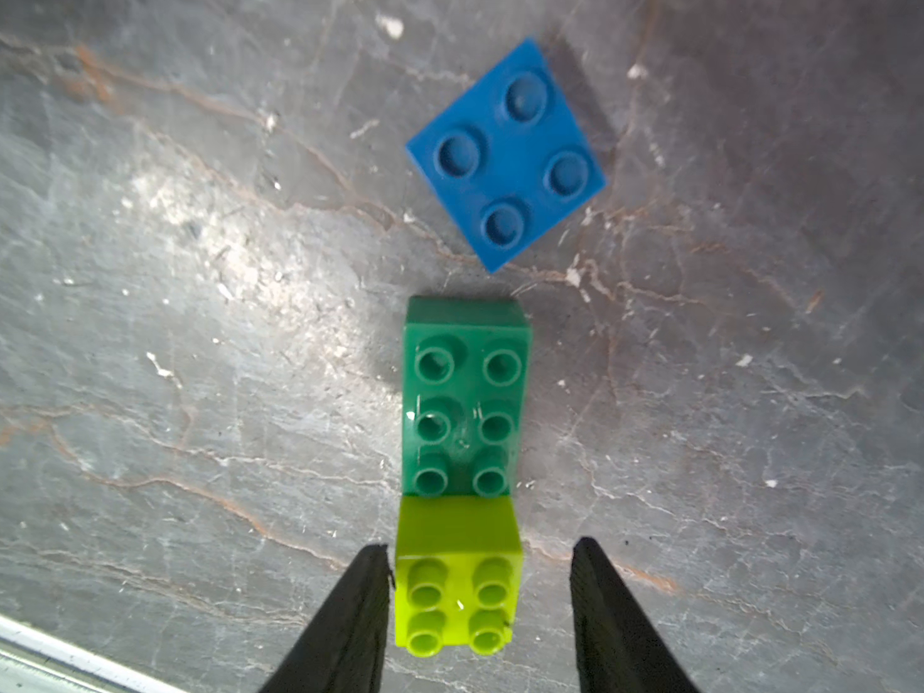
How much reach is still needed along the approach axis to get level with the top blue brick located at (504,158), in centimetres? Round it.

3 centimetres.

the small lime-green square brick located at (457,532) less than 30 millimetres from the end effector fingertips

Yes.

